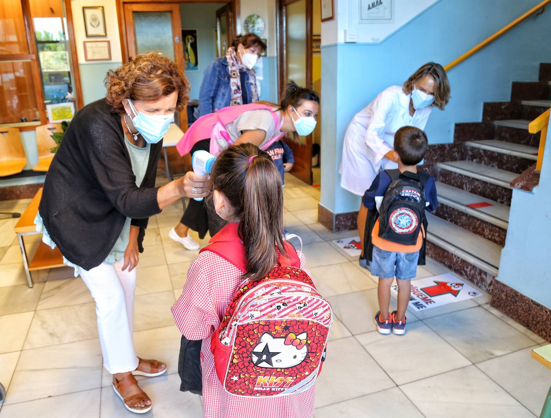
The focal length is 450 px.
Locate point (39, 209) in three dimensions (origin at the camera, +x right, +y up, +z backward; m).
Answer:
(-0.86, 0.00, -1.63)

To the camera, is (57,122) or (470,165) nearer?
(470,165)

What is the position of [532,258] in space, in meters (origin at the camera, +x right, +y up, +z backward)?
(1.35, -0.26, -2.34)

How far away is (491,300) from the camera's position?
8.74 ft

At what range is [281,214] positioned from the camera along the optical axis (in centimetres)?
117

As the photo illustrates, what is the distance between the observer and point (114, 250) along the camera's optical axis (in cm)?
177

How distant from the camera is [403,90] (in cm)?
293

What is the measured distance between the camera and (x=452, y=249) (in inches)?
118

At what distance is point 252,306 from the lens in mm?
1043

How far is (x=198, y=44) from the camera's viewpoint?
8211 mm

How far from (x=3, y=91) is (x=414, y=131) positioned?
180 inches

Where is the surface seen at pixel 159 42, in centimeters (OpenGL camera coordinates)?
(-146, 211, -563)

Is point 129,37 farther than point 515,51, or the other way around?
point 129,37

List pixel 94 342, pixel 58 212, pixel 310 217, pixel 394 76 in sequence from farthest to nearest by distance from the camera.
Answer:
pixel 310 217
pixel 394 76
pixel 94 342
pixel 58 212

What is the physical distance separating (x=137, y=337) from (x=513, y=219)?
7.05ft

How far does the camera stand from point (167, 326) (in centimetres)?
252

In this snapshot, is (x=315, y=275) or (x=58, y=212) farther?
(x=315, y=275)

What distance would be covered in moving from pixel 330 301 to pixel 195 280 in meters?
1.71

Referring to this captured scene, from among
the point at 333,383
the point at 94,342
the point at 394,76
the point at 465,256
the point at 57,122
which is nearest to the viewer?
the point at 333,383

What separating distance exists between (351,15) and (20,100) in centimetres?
375

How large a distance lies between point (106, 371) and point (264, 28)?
4.56 m

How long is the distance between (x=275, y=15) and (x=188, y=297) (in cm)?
496

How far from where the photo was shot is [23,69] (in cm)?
486
